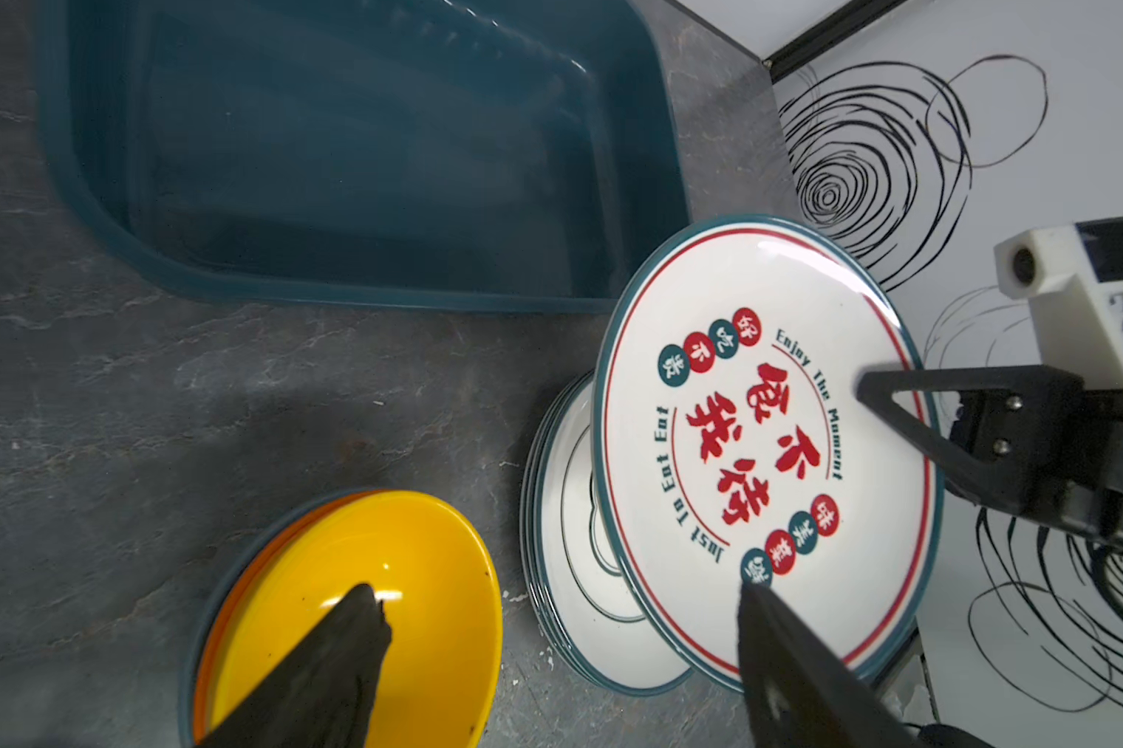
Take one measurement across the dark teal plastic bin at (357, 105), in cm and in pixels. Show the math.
True size: about 36.6 cm
Edges: (39, 90), (665, 90)
Size in the image = 665 - 39 = 626 px
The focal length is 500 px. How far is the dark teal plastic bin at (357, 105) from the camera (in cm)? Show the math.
Distance = focal length * true size / size in the image = 500 * 36.6 / 626 = 29.2 cm
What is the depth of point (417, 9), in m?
0.340
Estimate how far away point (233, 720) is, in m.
0.062
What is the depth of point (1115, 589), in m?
0.514
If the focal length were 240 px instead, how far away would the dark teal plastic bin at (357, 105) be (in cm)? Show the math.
Distance = focal length * true size / size in the image = 240 * 36.6 / 626 = 14.0 cm
